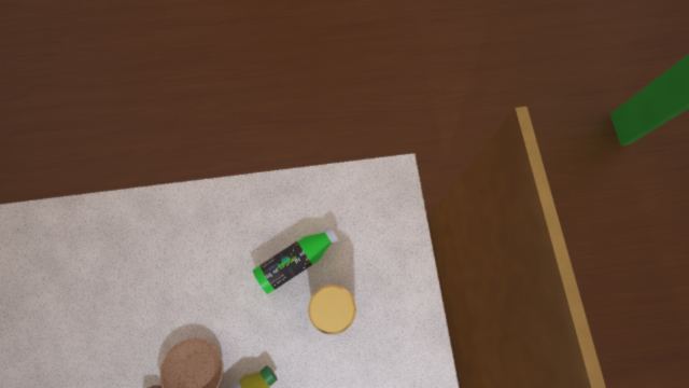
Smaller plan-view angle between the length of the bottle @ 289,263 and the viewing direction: 58°
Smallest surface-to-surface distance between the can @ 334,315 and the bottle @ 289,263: 4.8 cm
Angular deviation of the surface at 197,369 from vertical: 90°
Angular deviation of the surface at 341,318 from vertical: 90°
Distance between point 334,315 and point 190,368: 28.5 cm
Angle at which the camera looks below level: 74°
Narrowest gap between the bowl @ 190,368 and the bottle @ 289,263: 11.9 cm
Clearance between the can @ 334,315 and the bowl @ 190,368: 16.4 cm
